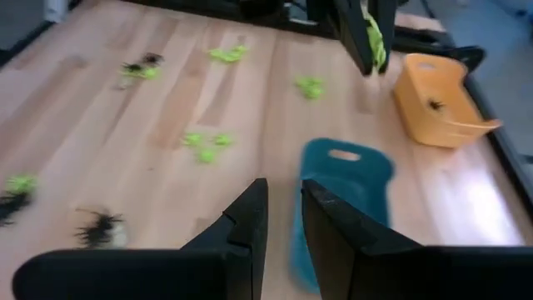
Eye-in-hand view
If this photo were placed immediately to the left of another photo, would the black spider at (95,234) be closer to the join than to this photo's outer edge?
No

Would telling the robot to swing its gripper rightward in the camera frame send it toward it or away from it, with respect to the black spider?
Away from it

